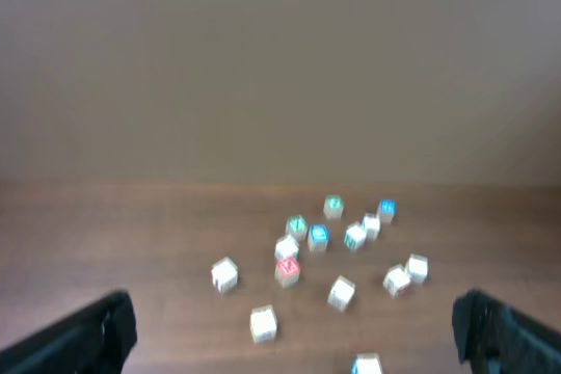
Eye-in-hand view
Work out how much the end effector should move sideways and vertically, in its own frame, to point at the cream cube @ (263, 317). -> 5.2 cm to the left; 30.4 cm down
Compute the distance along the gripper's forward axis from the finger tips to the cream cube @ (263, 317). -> about 27.9 cm
